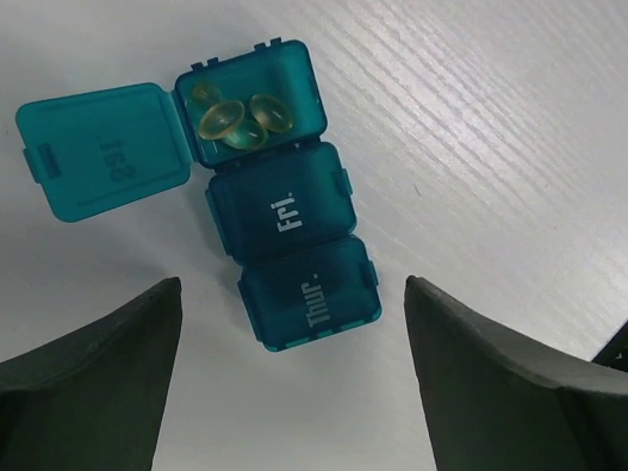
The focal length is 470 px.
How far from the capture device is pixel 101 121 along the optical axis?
0.11 m

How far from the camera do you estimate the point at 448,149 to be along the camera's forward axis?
0.16 m

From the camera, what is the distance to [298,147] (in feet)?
0.44

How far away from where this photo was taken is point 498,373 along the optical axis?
8.1 cm

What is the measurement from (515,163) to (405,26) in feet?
0.20

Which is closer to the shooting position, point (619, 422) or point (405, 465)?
point (619, 422)

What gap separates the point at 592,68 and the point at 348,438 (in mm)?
160

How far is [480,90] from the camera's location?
15.8cm

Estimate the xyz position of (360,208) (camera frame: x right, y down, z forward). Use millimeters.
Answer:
(16, -9, 161)

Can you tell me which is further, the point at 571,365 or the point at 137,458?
the point at 137,458

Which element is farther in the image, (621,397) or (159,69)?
(159,69)

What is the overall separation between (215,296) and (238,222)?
3.8 cm

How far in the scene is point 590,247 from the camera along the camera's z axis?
0.577 feet

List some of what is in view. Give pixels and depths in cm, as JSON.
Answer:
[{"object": "containers", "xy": [278, 211], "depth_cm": 13.5}]

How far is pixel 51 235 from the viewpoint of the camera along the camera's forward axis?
14.9 cm

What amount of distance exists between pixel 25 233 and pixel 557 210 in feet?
0.60

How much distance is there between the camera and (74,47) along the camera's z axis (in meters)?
0.14

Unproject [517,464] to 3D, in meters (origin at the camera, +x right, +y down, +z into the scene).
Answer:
(0.033, 0.037, 0.075)
